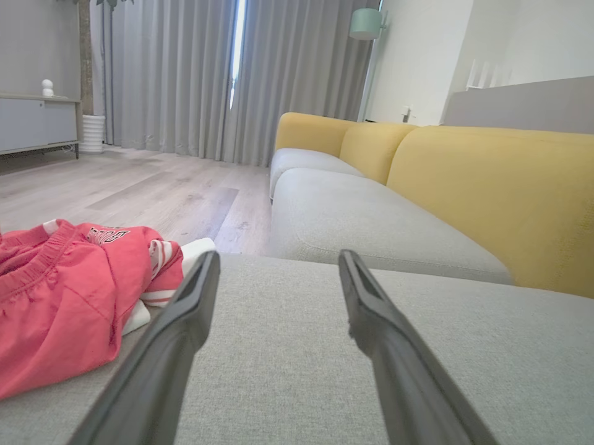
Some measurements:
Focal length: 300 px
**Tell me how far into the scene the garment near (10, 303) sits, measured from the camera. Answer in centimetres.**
Somewhere near 20 centimetres.

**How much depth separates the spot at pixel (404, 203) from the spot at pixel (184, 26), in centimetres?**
Just about 210 centimetres.

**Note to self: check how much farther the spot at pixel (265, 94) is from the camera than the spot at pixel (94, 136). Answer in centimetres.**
The spot at pixel (265, 94) is 74 centimetres farther back.

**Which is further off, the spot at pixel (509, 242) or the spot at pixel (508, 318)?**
Looks like the spot at pixel (509, 242).

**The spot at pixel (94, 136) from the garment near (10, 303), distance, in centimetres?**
That's roughly 327 centimetres.

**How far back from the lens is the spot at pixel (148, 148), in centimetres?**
About 361 centimetres from the camera.

